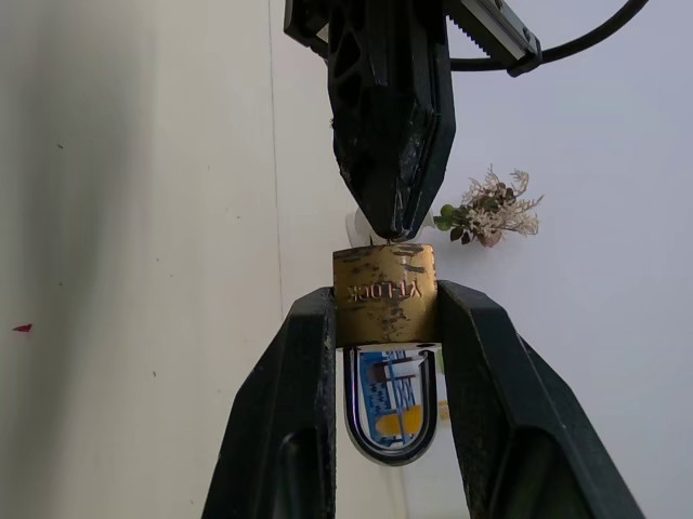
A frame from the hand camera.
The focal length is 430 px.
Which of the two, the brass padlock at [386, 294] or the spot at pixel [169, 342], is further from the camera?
The spot at pixel [169, 342].

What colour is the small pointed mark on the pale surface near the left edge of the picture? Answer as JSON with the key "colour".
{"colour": "red"}

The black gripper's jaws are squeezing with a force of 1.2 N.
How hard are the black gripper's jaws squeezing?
The jaws are squeezing with a force of 1.2 N.

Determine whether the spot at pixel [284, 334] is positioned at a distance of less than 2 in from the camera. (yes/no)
No

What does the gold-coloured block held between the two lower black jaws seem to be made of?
Brass or similar metal

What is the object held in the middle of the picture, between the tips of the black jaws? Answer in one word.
Padlock

